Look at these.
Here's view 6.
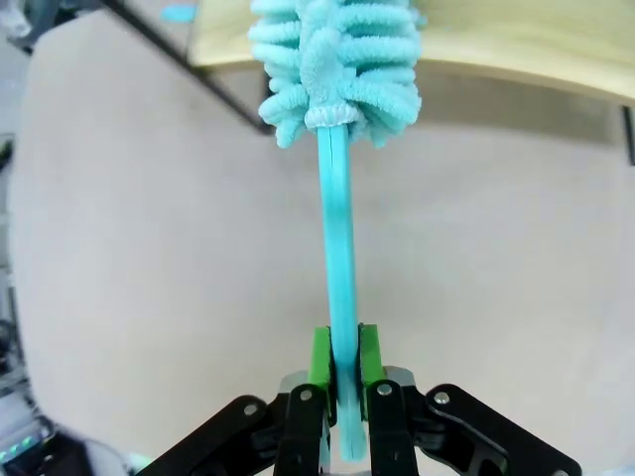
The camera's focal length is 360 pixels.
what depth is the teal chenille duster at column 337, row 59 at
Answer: approximately 12.8 centimeters
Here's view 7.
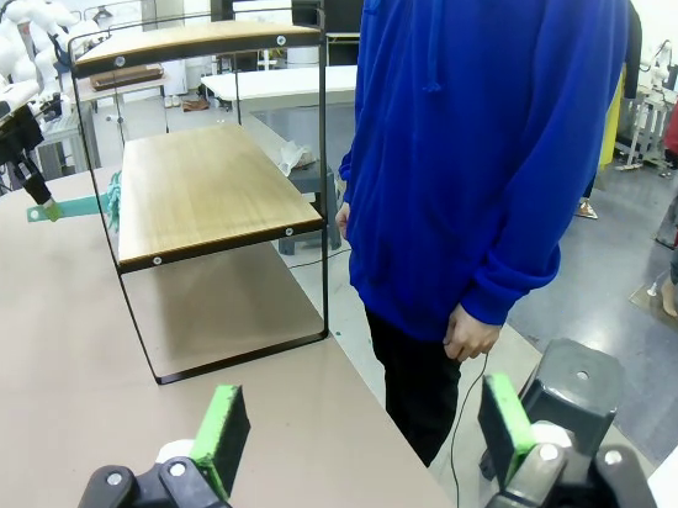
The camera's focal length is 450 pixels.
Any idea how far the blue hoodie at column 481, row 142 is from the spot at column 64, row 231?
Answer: approximately 74.6 centimeters
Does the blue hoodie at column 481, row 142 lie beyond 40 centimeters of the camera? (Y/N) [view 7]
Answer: Y
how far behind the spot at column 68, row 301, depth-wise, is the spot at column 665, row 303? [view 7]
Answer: approximately 124.7 centimeters
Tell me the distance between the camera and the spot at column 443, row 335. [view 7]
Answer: approximately 71.4 centimeters
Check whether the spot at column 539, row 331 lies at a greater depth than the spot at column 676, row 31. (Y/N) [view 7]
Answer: N
